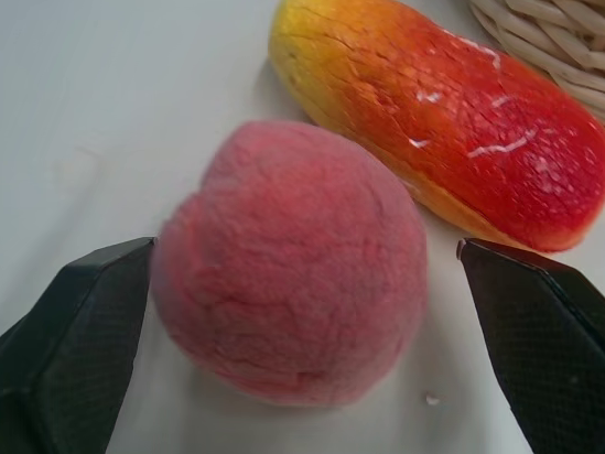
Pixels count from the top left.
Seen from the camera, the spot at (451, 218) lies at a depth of 12.1 cm.
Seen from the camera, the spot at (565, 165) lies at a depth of 10.8 cm.
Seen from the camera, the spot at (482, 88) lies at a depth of 11.2 cm.
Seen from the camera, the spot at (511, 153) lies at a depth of 10.8 cm.
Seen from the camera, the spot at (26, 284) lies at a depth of 11.8 cm.
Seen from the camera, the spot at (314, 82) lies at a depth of 12.5 cm.
